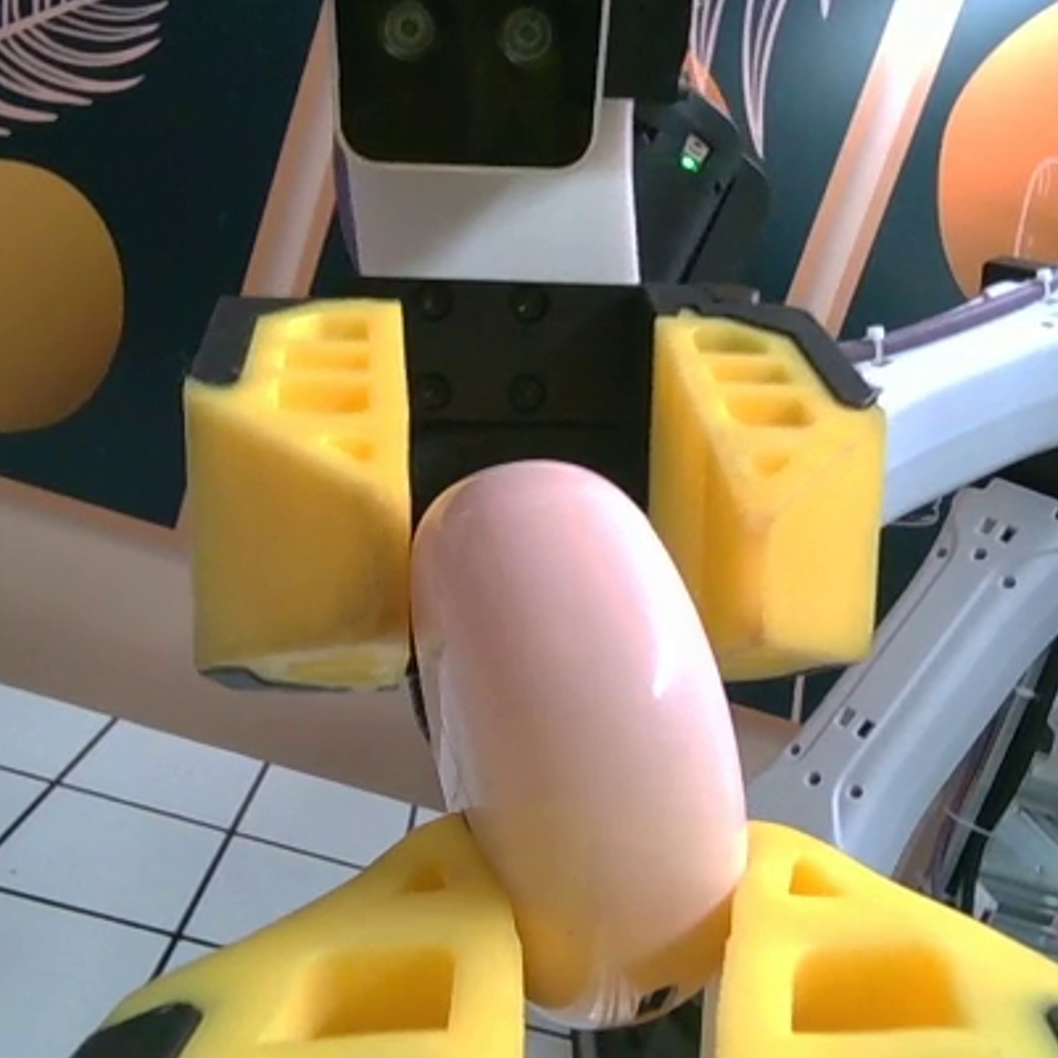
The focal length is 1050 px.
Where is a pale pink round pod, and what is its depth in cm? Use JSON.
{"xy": [573, 689], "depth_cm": 7.3}
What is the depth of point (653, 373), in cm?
17.5
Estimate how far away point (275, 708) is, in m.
0.739
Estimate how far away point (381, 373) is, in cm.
12.9
